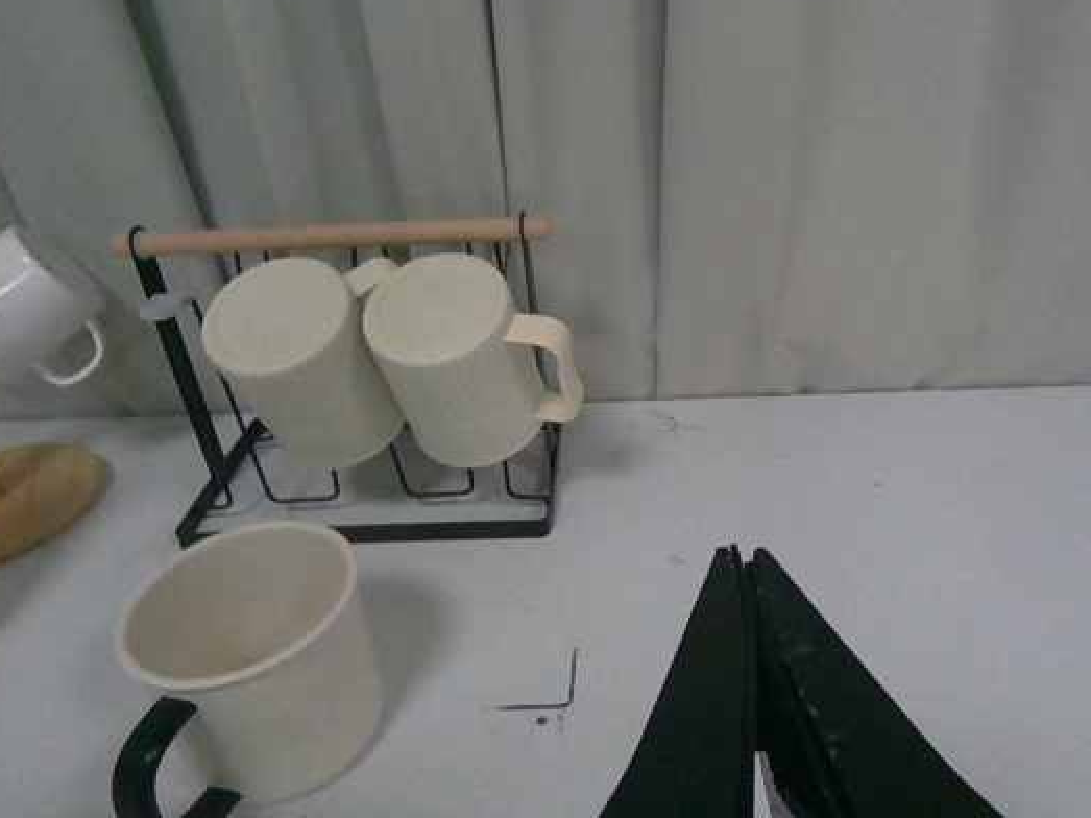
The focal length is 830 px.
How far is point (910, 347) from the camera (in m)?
0.612
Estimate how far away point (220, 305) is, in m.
0.425
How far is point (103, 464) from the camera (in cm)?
58.6
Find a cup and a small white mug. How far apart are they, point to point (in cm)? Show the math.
Cup: at (249, 633), depth ≈ 39.5 cm
Small white mug: at (453, 345), depth ≈ 40.6 cm
Offset across the image ≈ 16.8 cm
Depth offset = 40.6 - 39.5 = 1.1 cm
Total distance = √(offset across the image² + depth offset²) = √(16.8² + 1.1²) = 16.8 cm
